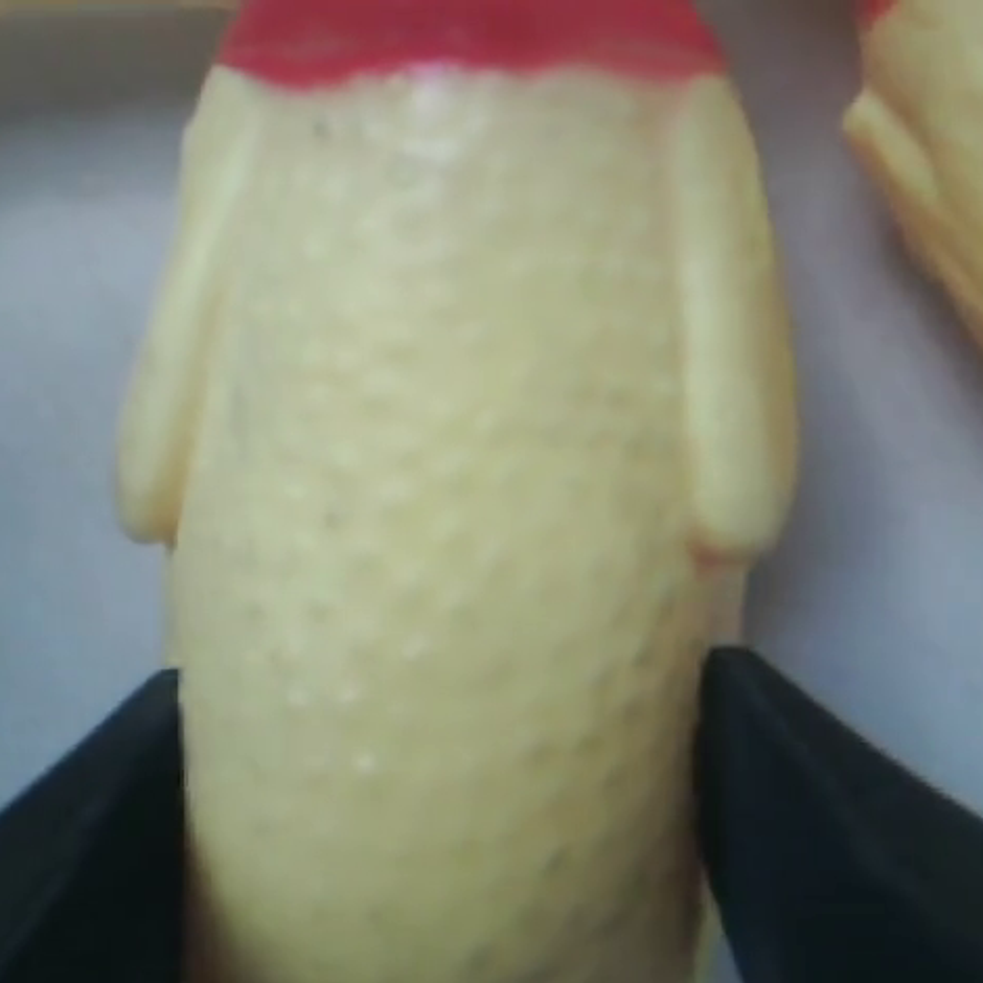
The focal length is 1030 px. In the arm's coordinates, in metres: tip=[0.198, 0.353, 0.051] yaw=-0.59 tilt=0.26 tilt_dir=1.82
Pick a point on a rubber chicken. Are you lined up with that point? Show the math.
Rubber chicken: at (456, 433)
Spot straight below the gripper: (456, 749)
Gap right in the picture ~ 0.002 m
Gap up in the picture ~ 0.040 m
Picture right, in the arm's axes = (cos(yaw), sin(yaw)) = (cos(-0.59), sin(-0.59)) = (0.831, -0.556)
Picture up, in the arm's axes = (-sin(yaw), cos(yaw)) = (0.556, 0.831)
Move = gap right * picture right + gap up * picture up = 0.002 * (0.831, -0.556) + 0.040 * (0.556, 0.831) = (0.024, 0.032) m
Goal = tip + move = (0.198, 0.353) + (0.024, 0.032) = (0.222, 0.385) m
Length of the move = sqrt(0.024**2 + 0.032**2) = 0.040 m
Lined up (within 0.02 m)? 0.040 >= 0.02, so no
